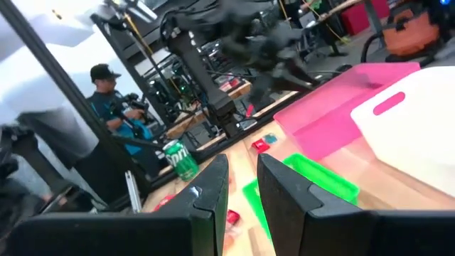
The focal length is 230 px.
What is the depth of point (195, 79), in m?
0.723
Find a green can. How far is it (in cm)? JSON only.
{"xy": [179, 157], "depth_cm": 67.9}
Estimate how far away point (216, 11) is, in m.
0.497
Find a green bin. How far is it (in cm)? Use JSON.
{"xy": [324, 178], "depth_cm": 31.7}
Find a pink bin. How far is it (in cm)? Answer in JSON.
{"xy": [315, 121], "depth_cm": 58.7}
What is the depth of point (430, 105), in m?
0.351
